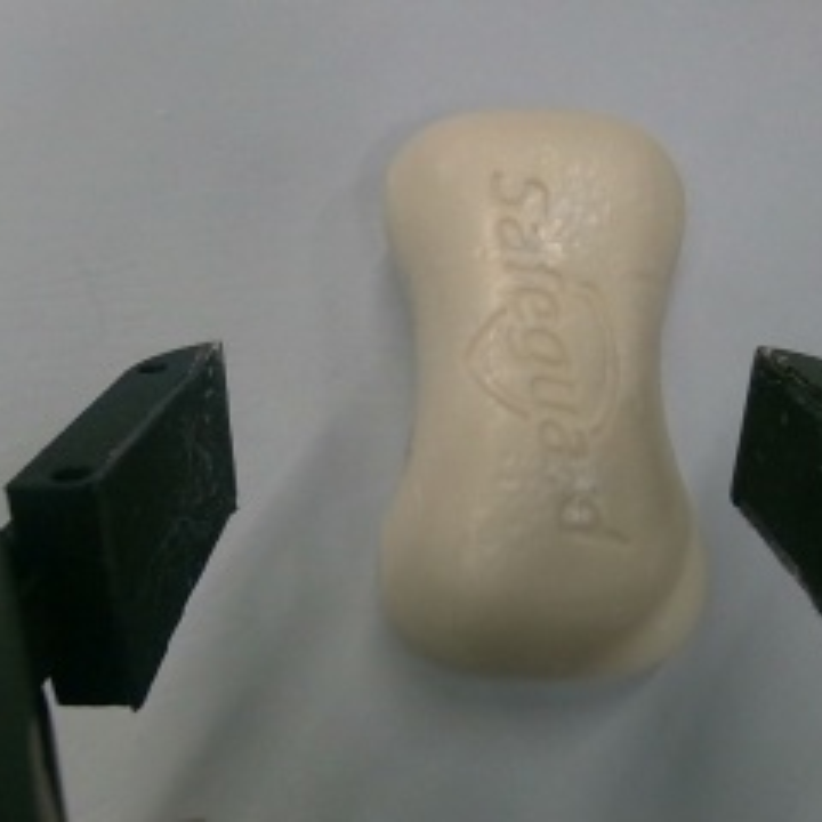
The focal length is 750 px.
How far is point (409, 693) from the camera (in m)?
0.131
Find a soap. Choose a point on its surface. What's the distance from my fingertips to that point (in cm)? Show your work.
Where the fingertips would meet: pixel (471, 379), depth: about 10.8 cm
Soap: pixel (542, 559), depth: about 10.6 cm
Ahead = object depth - fingertip depth = 10.6 - 10.8 = -0.2 cm
Right of the fingertips: about 1.0 cm
Down from the fingertips: about 2.6 cm
Total distance = sqrt(ahead^2 + right^2 + down^2) = sqrt((-0.2)^2 + 1.0^2 + 2.6^2) = 2.8 cm
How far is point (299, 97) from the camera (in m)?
0.152
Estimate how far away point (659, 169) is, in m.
0.121
